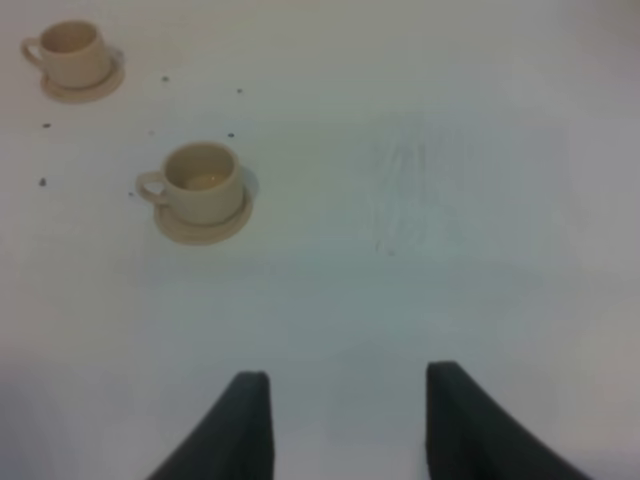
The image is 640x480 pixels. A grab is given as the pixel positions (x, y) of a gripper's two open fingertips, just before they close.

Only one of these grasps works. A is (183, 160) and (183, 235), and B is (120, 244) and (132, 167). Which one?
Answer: A

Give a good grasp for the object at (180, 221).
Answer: [[144, 214], [255, 166]]

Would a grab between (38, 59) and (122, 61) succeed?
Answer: Yes

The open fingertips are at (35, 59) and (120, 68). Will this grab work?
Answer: Yes

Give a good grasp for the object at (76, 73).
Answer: [[33, 75], [119, 52]]

